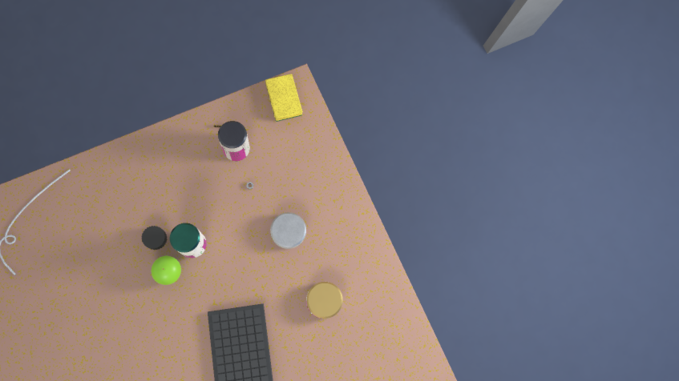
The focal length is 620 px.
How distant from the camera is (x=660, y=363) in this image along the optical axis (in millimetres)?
2321

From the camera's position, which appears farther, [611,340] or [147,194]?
[611,340]

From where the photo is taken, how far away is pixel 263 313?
1.43 m

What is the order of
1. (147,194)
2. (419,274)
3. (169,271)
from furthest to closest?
(419,274) → (147,194) → (169,271)

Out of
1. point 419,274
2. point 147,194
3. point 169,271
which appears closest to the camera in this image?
point 169,271

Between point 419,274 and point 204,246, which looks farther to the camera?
point 419,274

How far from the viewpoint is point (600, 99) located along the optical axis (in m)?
2.53

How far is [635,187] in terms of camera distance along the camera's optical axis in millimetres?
2461

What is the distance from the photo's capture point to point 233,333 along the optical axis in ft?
4.64

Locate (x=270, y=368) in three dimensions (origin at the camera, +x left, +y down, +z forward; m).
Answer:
(0.158, 0.407, 1.408)

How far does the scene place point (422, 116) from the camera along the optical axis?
8.028 feet

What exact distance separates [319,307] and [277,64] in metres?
1.29

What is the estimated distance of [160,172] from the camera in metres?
1.49

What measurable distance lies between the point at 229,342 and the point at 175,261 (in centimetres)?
22.5

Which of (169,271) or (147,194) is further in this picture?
(147,194)

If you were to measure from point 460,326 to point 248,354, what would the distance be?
110.5 cm

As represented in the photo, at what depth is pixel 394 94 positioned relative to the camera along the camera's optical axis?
245.6 centimetres

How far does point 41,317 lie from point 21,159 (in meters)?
1.09

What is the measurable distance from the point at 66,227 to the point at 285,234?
1.696 feet

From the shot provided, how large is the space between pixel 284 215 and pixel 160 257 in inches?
11.83

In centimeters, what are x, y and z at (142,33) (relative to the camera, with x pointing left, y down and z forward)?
(77.8, -62.2, 242.0)

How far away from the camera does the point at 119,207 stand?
57.80 inches

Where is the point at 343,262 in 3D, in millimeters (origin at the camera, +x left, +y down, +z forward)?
(-10, 173, 1487)
